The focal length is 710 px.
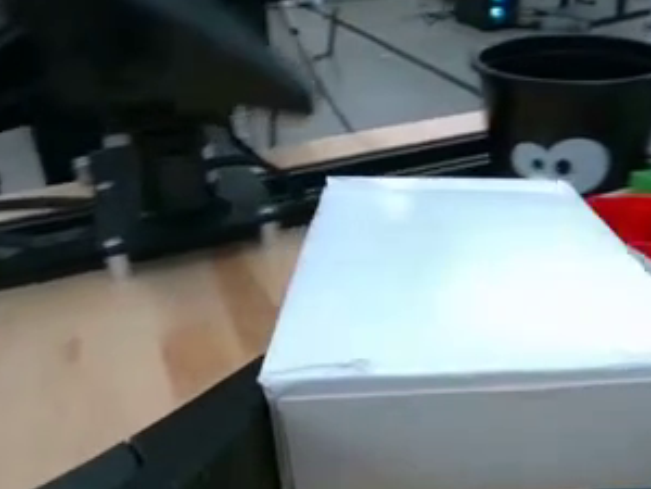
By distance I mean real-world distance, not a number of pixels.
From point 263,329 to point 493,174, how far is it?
0.22 meters

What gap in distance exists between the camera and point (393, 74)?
3.79 m

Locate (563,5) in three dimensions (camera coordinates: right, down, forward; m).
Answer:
(1.616, -1.622, 4.688)

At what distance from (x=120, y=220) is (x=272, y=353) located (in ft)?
1.49

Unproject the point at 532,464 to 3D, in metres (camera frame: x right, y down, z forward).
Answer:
(0.027, 0.029, 0.089)

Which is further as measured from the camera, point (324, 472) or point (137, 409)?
point (137, 409)

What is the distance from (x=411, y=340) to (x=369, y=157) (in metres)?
0.52

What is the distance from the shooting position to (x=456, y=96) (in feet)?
11.08

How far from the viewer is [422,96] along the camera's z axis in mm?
3408

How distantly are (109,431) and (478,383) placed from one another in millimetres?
317

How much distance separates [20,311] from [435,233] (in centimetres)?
40.7

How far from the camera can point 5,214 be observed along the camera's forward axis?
607mm

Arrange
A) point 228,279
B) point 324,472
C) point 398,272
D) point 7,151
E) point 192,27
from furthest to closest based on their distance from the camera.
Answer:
1. point 7,151
2. point 228,279
3. point 192,27
4. point 398,272
5. point 324,472

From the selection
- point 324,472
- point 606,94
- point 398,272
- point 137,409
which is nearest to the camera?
point 324,472

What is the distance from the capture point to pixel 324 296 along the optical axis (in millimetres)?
110

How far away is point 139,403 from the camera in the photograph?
0.38m

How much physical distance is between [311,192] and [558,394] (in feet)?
1.58

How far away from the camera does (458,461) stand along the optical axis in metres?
0.09

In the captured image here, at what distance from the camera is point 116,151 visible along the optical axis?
64.5 centimetres

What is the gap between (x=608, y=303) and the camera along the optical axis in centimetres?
9.9

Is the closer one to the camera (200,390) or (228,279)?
(200,390)

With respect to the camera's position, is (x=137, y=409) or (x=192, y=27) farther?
(x=137, y=409)

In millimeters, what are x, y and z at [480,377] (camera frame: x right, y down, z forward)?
(19, 16, 85)
